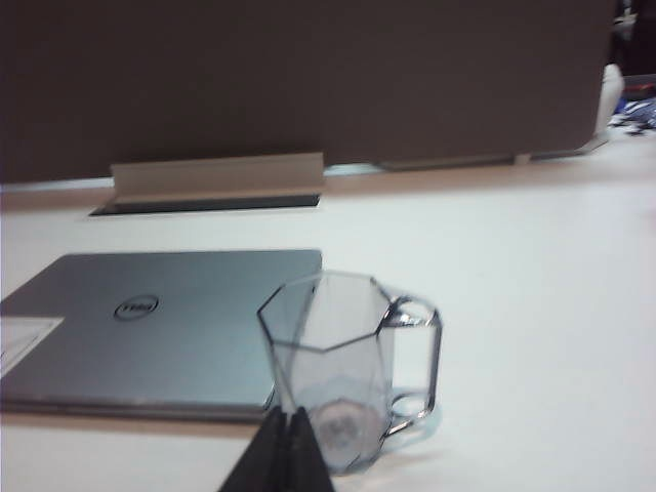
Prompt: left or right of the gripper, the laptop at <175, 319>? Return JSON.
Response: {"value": "left"}

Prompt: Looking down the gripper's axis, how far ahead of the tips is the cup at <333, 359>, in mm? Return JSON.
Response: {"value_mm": 117}

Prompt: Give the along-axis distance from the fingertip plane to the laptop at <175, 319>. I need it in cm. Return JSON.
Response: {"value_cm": 26.1}

